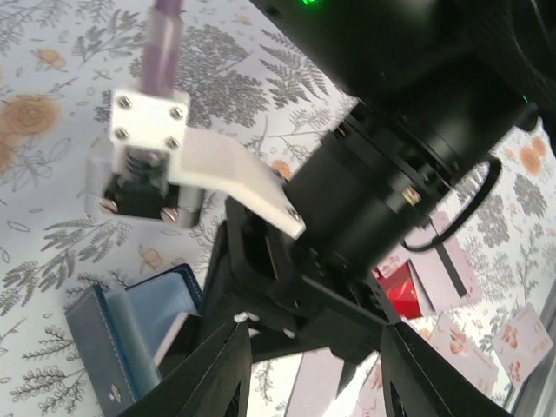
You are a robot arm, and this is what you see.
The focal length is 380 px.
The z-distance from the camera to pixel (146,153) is 12 cm.
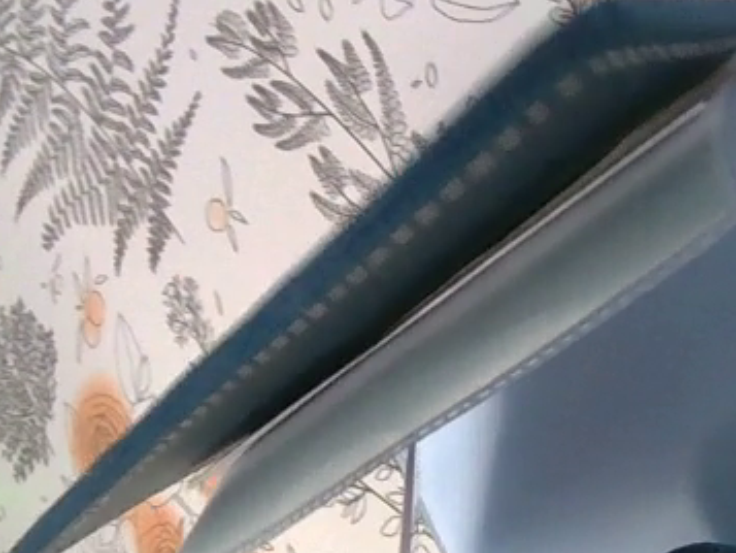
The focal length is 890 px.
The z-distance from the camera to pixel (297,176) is 20 cm.
